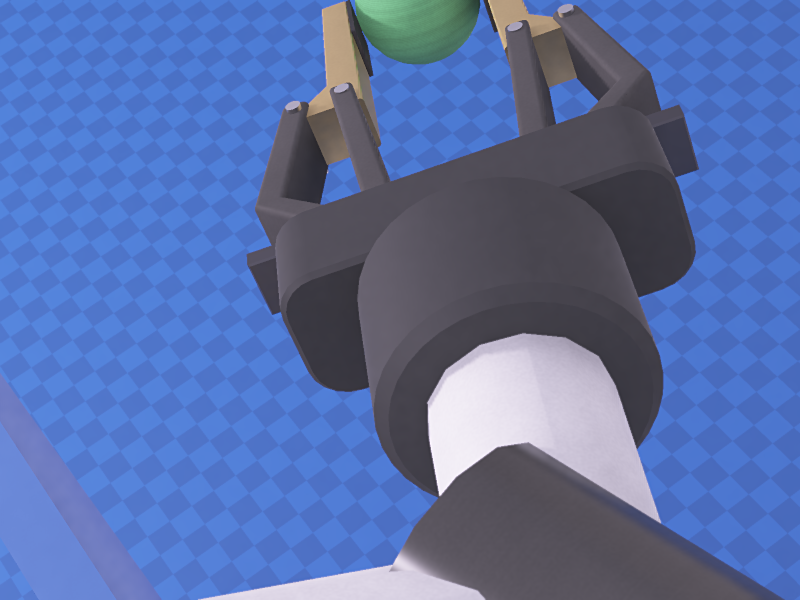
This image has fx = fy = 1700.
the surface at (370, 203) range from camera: 0.42 meters.
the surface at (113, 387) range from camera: 1.78 meters.
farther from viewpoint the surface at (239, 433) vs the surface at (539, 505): The surface at (239, 433).
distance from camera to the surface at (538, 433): 0.34 meters.
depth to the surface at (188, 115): 1.98 meters.
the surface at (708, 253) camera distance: 1.73 meters.
